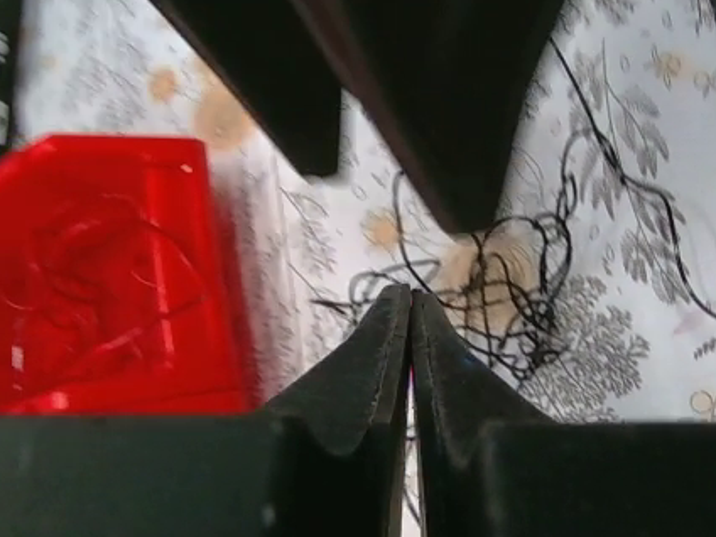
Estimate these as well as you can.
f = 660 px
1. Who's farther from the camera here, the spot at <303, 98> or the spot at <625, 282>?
The spot at <625, 282>
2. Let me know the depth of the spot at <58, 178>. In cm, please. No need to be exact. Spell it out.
Thirty-one centimetres
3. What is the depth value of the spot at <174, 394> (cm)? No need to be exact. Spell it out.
Twenty-seven centimetres
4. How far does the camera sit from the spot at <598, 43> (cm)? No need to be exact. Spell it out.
Twenty-six centimetres
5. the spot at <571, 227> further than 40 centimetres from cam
No
